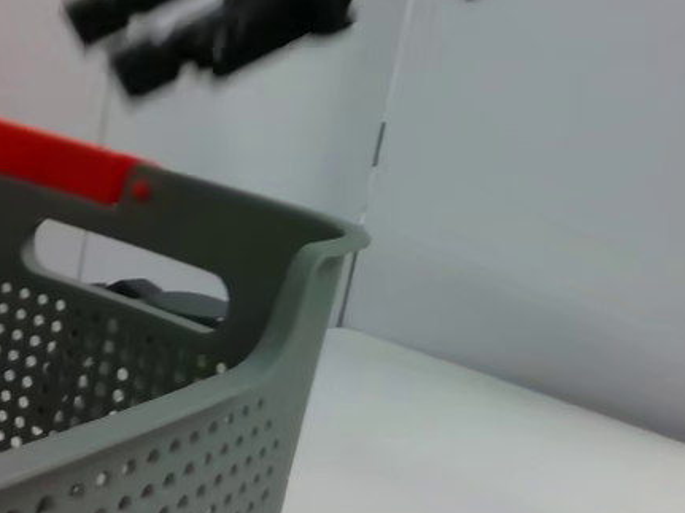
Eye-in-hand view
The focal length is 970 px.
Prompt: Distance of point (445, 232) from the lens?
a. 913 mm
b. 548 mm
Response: a. 913 mm

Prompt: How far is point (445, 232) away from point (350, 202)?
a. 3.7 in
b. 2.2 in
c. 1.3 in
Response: a. 3.7 in

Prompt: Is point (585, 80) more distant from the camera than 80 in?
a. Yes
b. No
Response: b. No

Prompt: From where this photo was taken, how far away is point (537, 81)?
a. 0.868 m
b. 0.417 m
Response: a. 0.868 m

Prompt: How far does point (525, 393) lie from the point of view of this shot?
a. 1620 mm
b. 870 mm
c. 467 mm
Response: b. 870 mm

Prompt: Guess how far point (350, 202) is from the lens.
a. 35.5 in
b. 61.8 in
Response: a. 35.5 in

